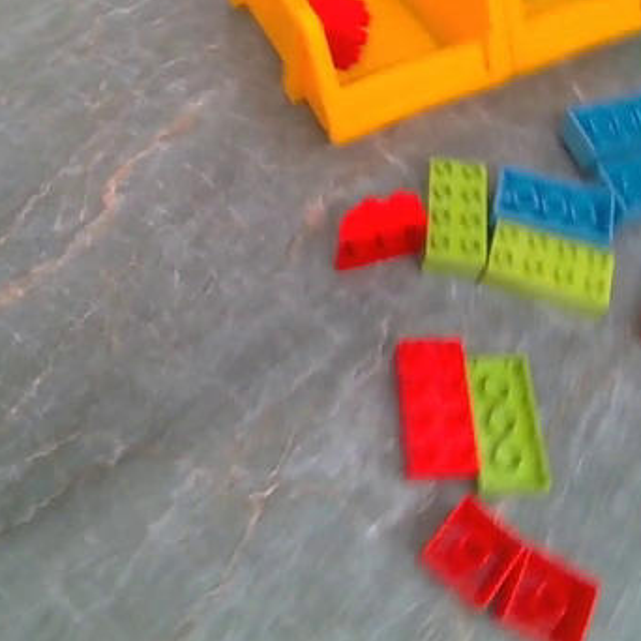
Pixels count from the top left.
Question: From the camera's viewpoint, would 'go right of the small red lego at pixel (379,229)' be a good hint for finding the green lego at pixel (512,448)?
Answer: yes

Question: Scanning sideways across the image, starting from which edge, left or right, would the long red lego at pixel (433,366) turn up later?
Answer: left

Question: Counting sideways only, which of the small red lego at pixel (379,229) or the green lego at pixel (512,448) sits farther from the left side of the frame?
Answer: the green lego

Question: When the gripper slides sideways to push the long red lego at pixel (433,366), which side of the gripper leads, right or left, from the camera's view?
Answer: right

